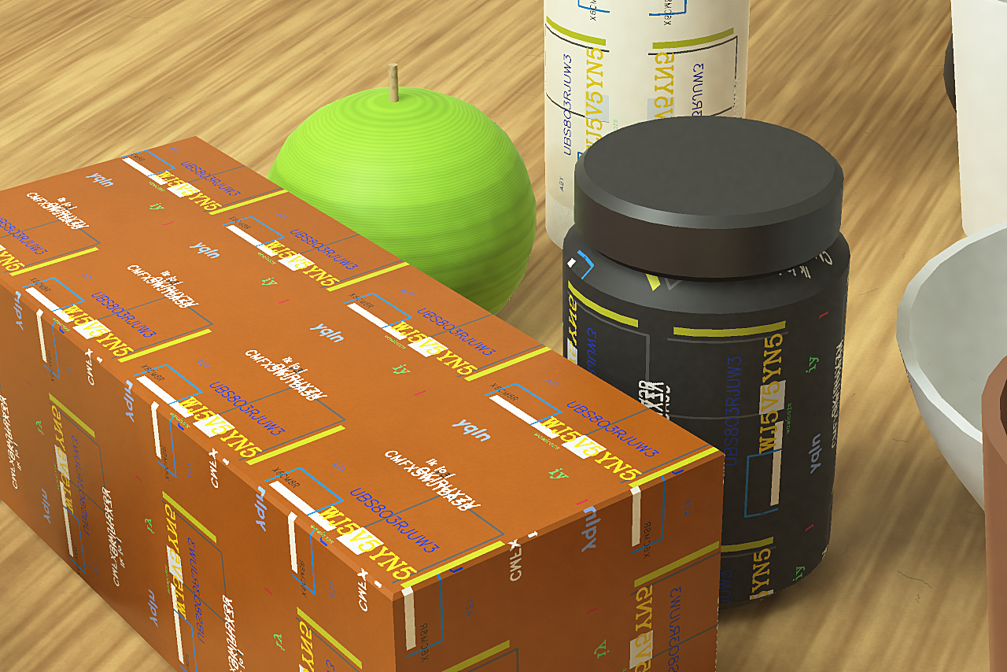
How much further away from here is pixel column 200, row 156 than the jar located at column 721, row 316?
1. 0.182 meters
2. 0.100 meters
2
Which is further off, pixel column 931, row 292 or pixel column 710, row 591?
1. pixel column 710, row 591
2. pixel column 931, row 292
2
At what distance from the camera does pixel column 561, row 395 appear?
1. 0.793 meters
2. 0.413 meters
2
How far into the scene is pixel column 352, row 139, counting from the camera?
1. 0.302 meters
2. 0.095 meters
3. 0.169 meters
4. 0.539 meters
4
